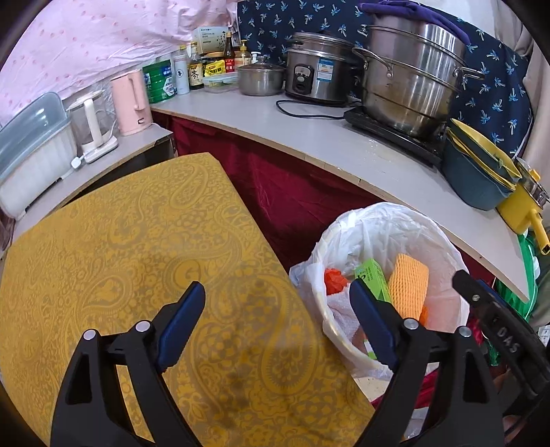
Of the spot at column 334, row 98 and the spot at column 370, row 297, the shallower in depth is the spot at column 370, row 297.
The spot at column 370, row 297 lies at a distance from the spot at column 312, row 188 of about 18.9 inches.
The camera is separated from the spot at column 109, row 318 by 7.1 inches.
The distance from the camera to the spot at column 199, row 248 is 10.5 inches.
The photo places the spot at column 312, row 188 at a depth of 21.7 inches.
Looking at the spot at column 286, row 383 and the spot at column 415, row 331, the camera sits closer to the spot at column 415, row 331.
